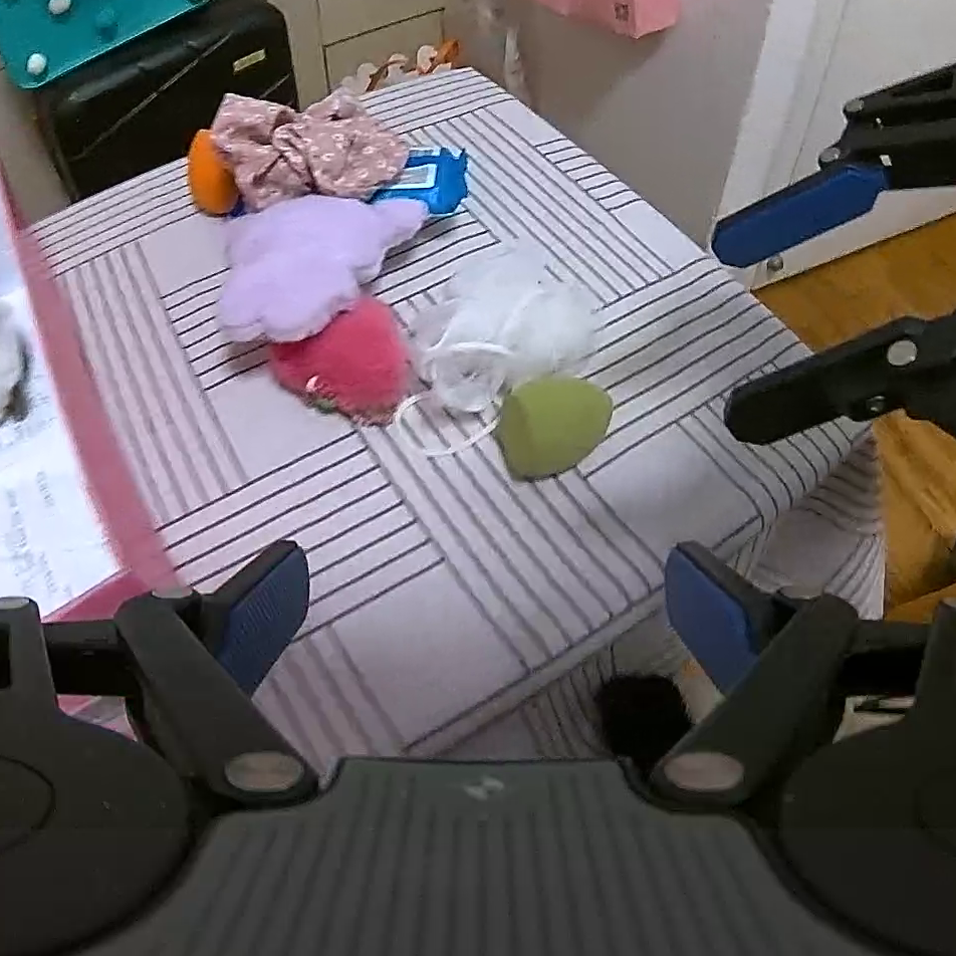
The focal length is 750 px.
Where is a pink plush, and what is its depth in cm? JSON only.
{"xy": [351, 364], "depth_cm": 32.3}
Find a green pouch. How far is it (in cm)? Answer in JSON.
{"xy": [552, 424], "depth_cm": 31.4}
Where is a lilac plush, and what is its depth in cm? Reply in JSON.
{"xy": [311, 263], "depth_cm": 32.1}
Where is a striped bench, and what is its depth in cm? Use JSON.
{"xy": [472, 564], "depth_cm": 30.0}
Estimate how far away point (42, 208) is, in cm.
105.5
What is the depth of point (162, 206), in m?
0.437
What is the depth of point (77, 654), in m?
0.085
